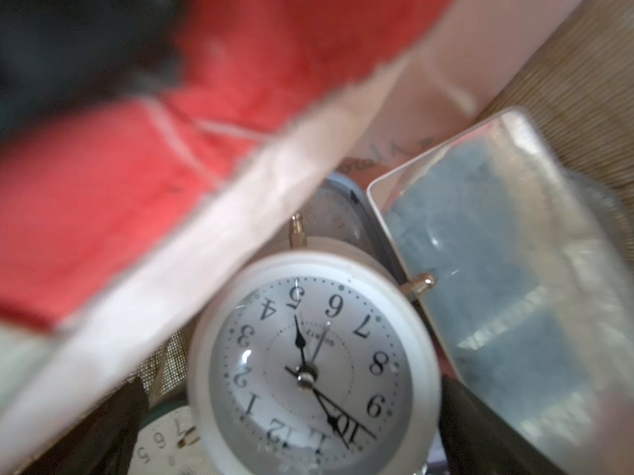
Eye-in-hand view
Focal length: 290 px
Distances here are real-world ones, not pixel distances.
distance point [451, 395] to point [492, 444]	1.7 cm
point [239, 424] camera distance	8.8 cm
point [573, 243] z-depth	14.2 cm
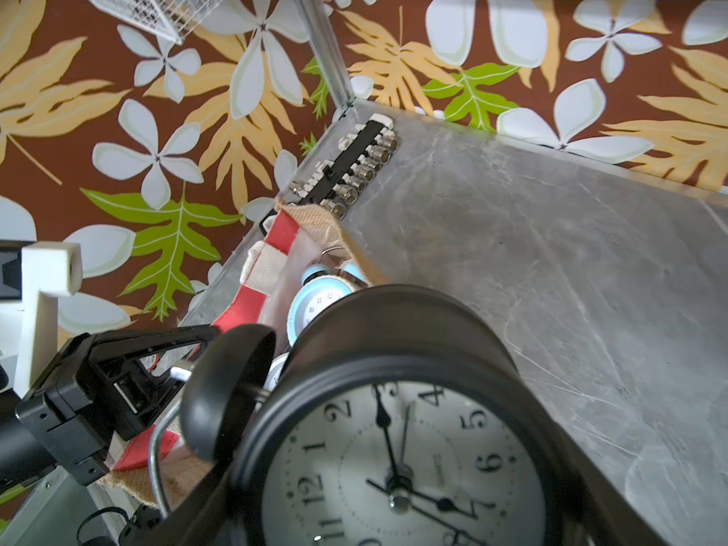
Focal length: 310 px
distance the black twin-bell alarm clock at [396, 424] to point [311, 147]	73.6 cm
the black twin-bell alarm clock at [396, 424] camera distance	6.8 cm
point [311, 147] z-depth	72.5 cm
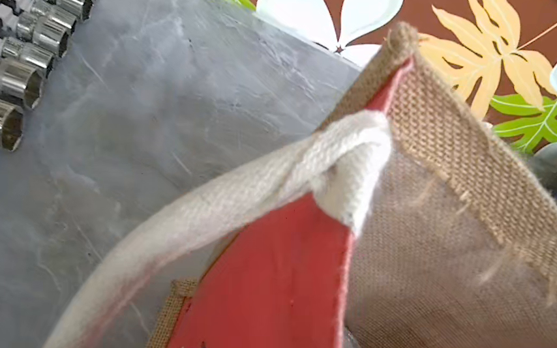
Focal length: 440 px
distance point [397, 262] to the canvas bag at [451, 234]	3.3 cm
the canvas bag at [451, 234] camera distance	17.9 cm
point [480, 281] z-depth	19.2 cm
